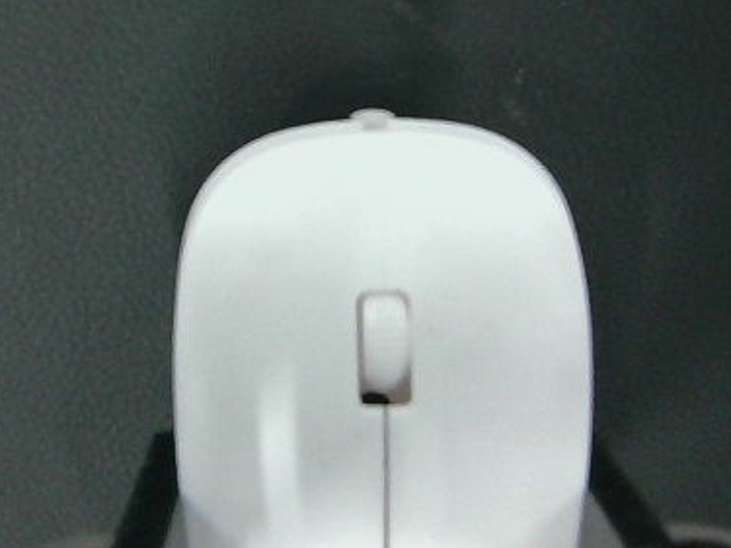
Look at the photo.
gap between jaw tips and the mouse?
About 0.051 m
